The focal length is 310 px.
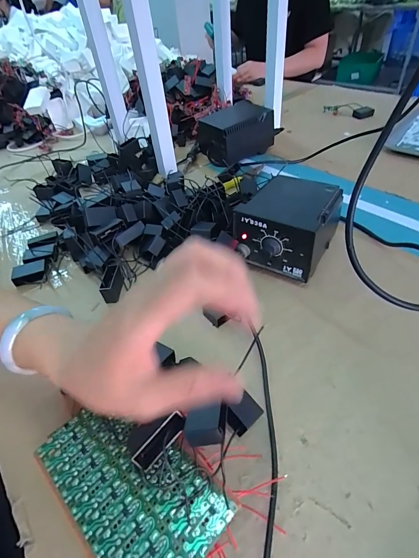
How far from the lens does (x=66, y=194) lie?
1.982 ft

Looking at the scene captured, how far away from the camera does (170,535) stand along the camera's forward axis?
23.4 centimetres

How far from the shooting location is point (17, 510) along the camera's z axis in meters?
0.270

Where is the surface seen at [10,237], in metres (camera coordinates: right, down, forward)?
(-0.366, -0.077, 0.565)

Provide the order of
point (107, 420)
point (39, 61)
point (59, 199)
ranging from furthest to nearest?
point (39, 61), point (59, 199), point (107, 420)

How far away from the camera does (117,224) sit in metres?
0.467

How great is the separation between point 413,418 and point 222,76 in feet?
2.850

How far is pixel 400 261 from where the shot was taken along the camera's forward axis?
1.442 feet

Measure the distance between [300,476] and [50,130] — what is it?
1036 millimetres

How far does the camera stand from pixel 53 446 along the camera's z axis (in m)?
0.285

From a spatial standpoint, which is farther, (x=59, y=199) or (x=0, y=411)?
(x=59, y=199)

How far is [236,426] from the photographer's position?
0.945 ft

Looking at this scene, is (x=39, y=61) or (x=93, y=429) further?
(x=39, y=61)

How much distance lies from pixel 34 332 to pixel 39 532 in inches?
6.49

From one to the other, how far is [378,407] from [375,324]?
0.309ft

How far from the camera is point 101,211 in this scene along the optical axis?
1.570 feet

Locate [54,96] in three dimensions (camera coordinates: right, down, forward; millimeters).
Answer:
(-467, -553, 902)

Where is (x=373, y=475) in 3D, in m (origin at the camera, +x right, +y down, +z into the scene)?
(0.138, 0.165, 0.272)

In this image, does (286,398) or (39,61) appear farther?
(39,61)

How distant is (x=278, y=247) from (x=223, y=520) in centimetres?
28.5

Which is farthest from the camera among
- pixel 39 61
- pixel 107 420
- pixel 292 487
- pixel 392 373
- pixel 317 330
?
pixel 39 61

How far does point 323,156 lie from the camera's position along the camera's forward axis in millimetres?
659

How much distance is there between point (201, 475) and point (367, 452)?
14.8cm
